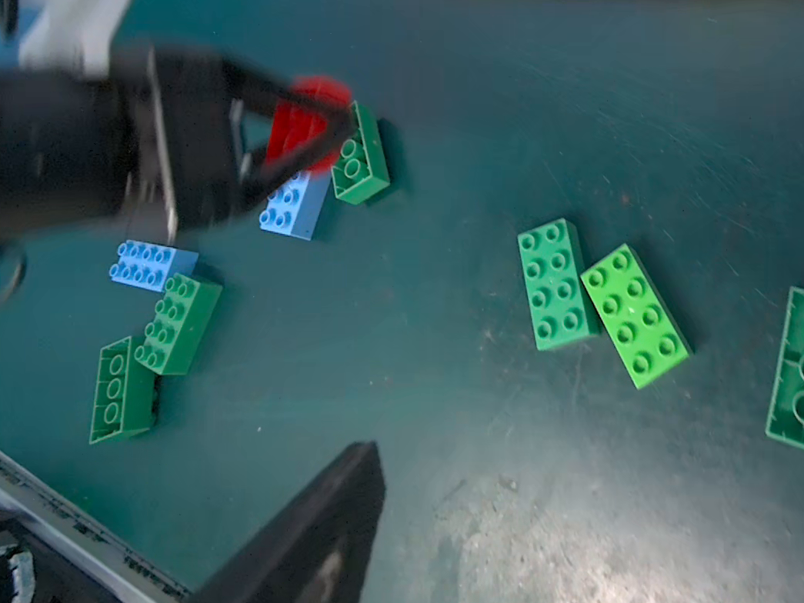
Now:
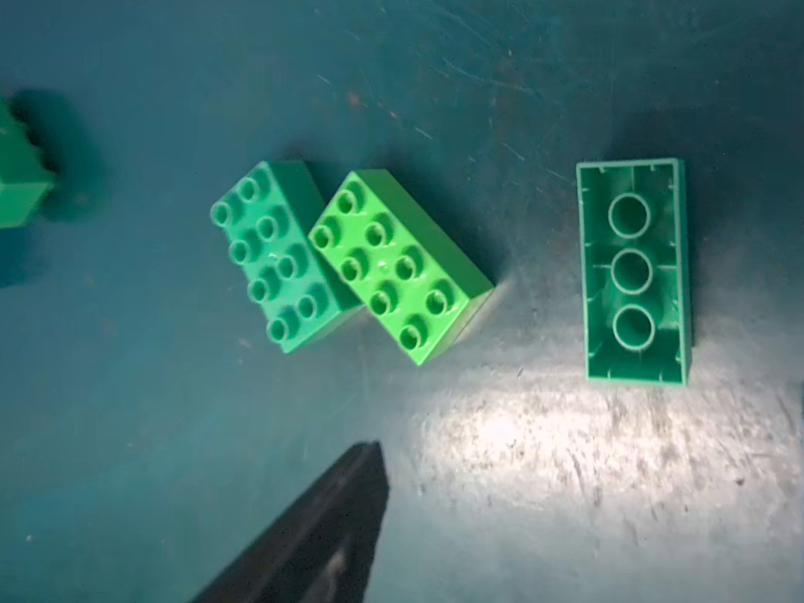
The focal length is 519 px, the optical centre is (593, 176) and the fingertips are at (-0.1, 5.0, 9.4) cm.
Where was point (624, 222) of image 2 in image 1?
out of view
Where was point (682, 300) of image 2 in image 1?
out of view
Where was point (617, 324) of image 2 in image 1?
[796, 402]
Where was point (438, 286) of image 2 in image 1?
[668, 336]
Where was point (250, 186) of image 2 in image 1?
[552, 231]
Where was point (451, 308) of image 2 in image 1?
[674, 355]
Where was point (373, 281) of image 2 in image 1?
[619, 319]
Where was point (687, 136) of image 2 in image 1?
out of view
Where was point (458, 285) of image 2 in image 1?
[681, 341]
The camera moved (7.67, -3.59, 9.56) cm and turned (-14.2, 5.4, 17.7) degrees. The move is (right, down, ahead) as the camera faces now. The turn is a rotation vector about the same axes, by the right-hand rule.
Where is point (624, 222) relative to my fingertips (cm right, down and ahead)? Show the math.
Match in image 1: out of view, so can't triangulate
Depth ≈ 16.0 cm
Right of the camera = (x - centre x) · depth / focal length = (624 - 593) · 16.0 / 519 = 1.0 cm
Down from the camera = (y - centre y) · depth / focal length = (222 - 176) · 16.0 / 519 = 1.4 cm
From the fingertips = (right, down, depth) - fingertips = (1.0, 1.4, 16.0) - (-0.1, 5.0, 9.4) = (1.1, -3.6, 6.6) cm
If I closed now, would that point be between the fingertips? no
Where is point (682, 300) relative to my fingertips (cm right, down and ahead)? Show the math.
Match in image 1: out of view, so can't triangulate
Depth ≈ 15.4 cm
Right of the camera ≈ 2.7 cm
Down from the camera ≈ 3.4 cm
From the fingertips = (right, down, depth) - fingertips = (2.7, 3.4, 15.4) - (-0.1, 5.0, 9.4) = (2.8, -1.6, 6.0) cm
If I closed now, would that point be between the fingertips? no
